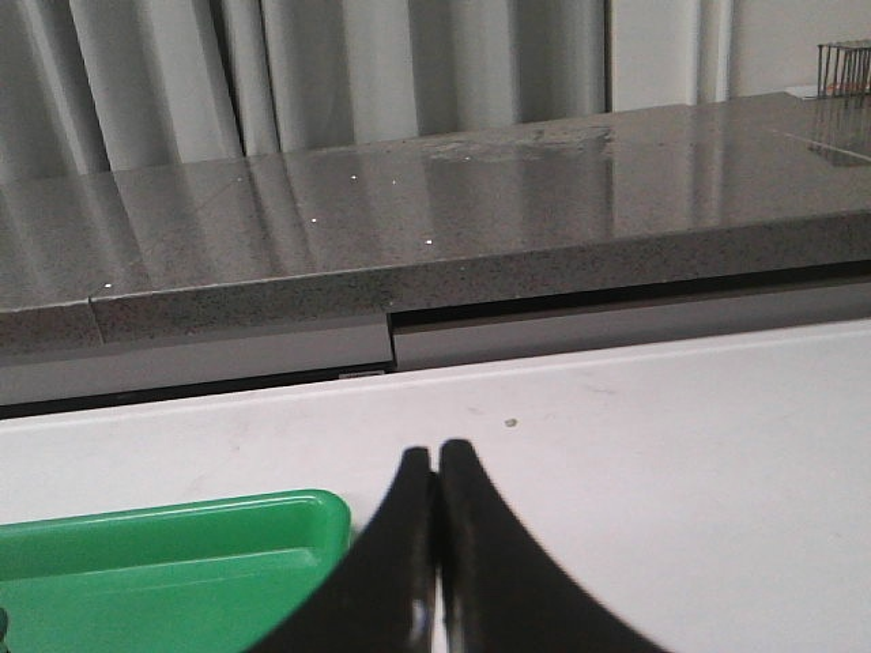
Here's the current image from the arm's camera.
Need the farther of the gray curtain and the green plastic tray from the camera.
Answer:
The gray curtain
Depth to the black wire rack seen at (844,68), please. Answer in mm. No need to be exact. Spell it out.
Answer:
Nine hundred sixty-one millimetres
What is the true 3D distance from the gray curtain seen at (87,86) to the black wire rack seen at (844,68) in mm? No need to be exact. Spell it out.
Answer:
One thousand one hundred fifty-seven millimetres
